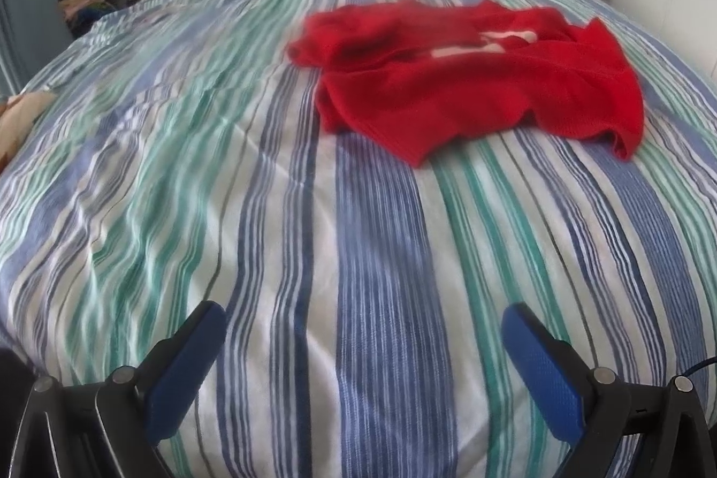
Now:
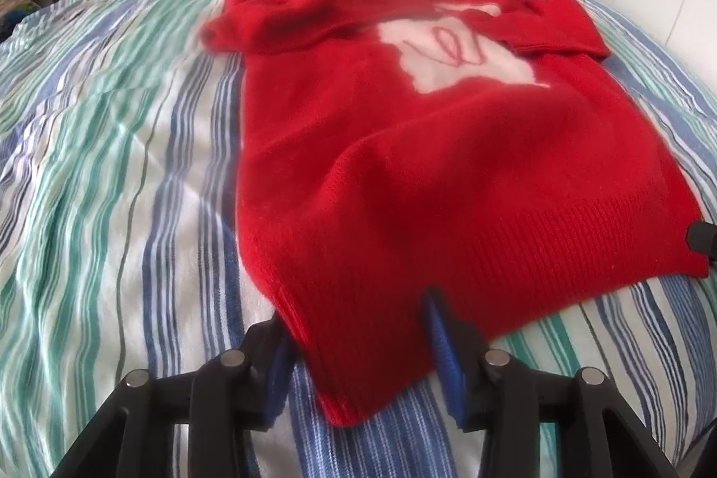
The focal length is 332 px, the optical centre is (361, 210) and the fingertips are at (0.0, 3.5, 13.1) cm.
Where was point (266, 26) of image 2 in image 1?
[342, 48]
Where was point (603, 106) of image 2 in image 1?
[615, 121]
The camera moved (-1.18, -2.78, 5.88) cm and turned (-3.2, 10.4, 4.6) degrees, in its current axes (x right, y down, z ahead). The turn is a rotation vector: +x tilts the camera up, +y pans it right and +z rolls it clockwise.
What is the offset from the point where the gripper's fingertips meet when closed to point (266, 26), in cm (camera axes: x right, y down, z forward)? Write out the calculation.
Same point in image 1: (342, 48)
Lens distortion: too large to triangulate
Depth by eye ≈ 22.9 cm
Right of the camera ≈ -7.6 cm
Down from the camera ≈ -14.8 cm
From the fingertips = (right, down, depth) - fingertips = (-7.6, -14.8, 22.9) - (0.0, 3.5, 13.1) = (-7.6, -18.3, 9.8) cm
Between the fingers? no
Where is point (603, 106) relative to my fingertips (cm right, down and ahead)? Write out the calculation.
Same point in image 1: (615, 121)
Lens distortion: too large to triangulate
Depth by eye ≈ 20.4 cm
Right of the camera ≈ 19.4 cm
Down from the camera ≈ -8.4 cm
From the fingertips = (right, down, depth) - fingertips = (19.4, -8.4, 20.4) - (0.0, 3.5, 13.1) = (19.4, -11.9, 7.3) cm
Between the fingers? no
